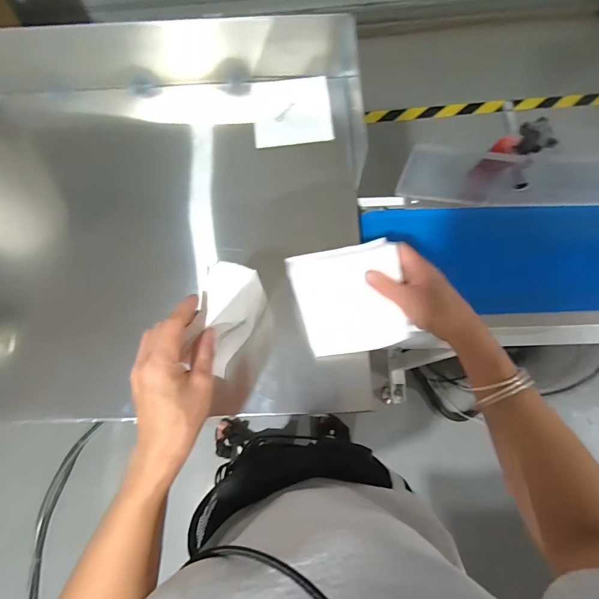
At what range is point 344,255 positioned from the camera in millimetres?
408

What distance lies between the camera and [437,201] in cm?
52.7

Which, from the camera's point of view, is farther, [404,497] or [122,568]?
[404,497]

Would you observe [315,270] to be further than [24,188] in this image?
No

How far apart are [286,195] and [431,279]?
266 mm

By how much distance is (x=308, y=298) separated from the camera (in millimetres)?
416

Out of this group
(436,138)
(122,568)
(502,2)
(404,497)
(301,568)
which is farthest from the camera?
(502,2)

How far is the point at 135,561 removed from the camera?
29.3 centimetres

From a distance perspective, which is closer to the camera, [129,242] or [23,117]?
[23,117]

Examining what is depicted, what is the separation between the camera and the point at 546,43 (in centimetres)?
192.7

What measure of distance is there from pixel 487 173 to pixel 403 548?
47.2cm

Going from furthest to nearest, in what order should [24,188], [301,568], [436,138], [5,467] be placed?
[436,138] → [5,467] → [24,188] → [301,568]

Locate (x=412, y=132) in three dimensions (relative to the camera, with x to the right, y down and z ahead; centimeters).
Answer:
(50.1, -74.4, 163.3)

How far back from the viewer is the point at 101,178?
26.40 inches

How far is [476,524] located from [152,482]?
122.4 centimetres

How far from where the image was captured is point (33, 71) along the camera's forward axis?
0.629 m

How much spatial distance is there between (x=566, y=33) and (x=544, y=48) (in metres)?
0.105

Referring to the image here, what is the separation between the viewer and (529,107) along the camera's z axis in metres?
1.633

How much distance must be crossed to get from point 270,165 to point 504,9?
2.128 m

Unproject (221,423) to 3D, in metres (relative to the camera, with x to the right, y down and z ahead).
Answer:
(-0.271, 0.428, 1.268)

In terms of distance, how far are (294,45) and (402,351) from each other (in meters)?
0.894

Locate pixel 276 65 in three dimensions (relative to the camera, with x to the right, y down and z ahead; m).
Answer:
(-0.035, -0.351, 0.550)

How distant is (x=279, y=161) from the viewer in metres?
0.554
